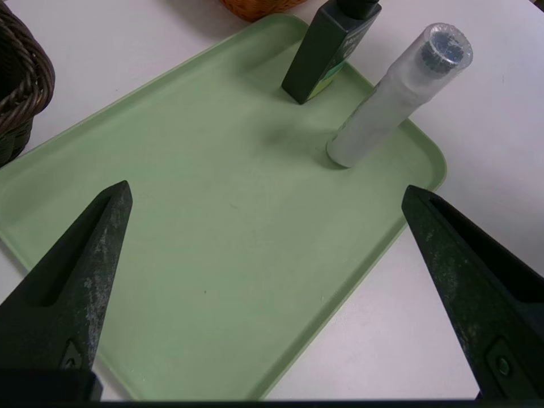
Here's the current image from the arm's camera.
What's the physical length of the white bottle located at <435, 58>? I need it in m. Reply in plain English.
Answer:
It comes to about 0.147 m.
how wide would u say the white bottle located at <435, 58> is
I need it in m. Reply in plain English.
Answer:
Somewhere near 0.035 m.
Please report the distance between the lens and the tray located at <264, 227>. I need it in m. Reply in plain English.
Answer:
Approximately 0.329 m.
